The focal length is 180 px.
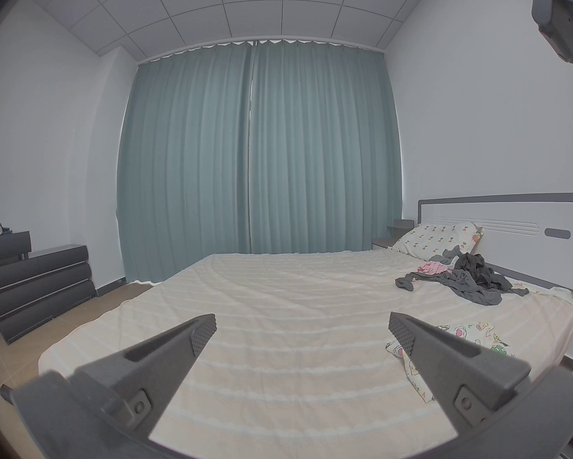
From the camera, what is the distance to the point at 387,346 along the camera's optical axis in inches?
15.21

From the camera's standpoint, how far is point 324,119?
1.705 meters

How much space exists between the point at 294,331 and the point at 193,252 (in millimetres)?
1627

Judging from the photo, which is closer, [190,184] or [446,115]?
[446,115]

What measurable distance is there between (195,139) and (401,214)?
95.06 inches

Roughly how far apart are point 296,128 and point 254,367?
6.309ft

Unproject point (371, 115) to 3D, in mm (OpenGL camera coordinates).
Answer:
(952, 1301, -1717)

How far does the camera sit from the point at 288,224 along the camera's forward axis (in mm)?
1799

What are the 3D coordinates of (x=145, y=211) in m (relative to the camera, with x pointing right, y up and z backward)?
(-1.565, 0.188, -1.739)

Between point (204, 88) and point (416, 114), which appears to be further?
point (204, 88)

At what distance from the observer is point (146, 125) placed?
164.1 centimetres

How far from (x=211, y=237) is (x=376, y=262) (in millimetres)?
1529

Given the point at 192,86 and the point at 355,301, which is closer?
the point at 355,301

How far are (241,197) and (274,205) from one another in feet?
1.105

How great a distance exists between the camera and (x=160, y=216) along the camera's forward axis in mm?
1753

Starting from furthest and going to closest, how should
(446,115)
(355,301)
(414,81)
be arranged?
(414,81) > (446,115) > (355,301)

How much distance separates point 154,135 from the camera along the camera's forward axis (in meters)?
1.659

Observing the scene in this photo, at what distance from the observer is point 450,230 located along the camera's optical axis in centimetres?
98.5

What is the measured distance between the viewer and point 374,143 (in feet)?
5.764

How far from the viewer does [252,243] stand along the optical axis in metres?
1.806

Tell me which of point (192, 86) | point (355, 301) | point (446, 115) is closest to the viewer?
point (355, 301)

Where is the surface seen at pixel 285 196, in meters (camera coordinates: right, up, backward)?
(-0.009, 0.327, -1.774)

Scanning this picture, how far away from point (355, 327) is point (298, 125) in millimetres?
1838
